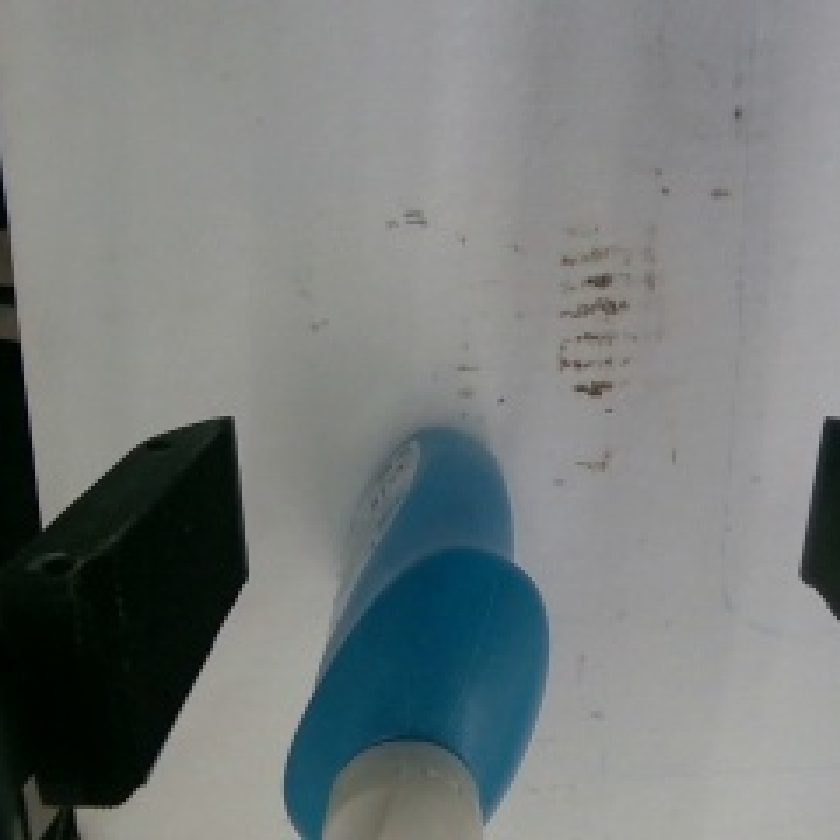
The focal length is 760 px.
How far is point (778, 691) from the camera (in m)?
0.359
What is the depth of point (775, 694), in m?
0.359
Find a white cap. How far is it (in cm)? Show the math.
Pixel: (407, 796)
Opposite edges: (334, 791), (477, 791)
Apparent size = 477 - 334 = 143 px
Actual size: about 2.9 cm
Depth = focal length * actual size / apparent size = 760 * 2.9 / 143 = 15.4 cm
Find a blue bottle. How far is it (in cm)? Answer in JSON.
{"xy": [421, 708], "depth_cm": 16.4}
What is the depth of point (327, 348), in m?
0.317
